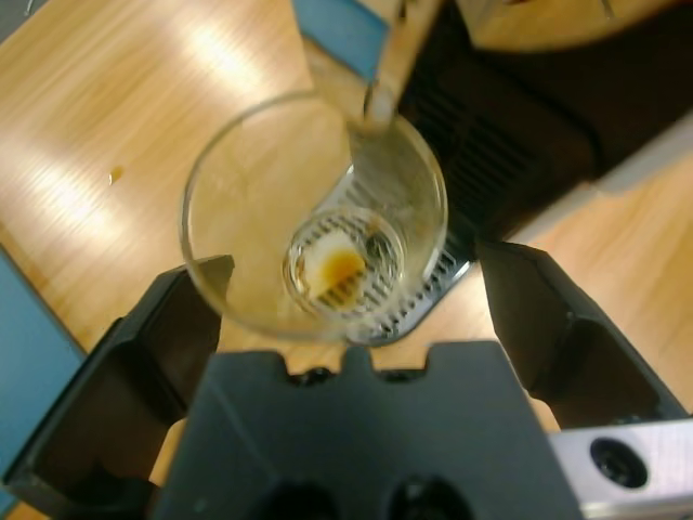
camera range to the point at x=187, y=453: 1.8 inches.
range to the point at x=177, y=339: 3.2 inches.
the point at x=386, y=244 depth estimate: 6.4 inches.
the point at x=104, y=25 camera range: 9.4 inches.
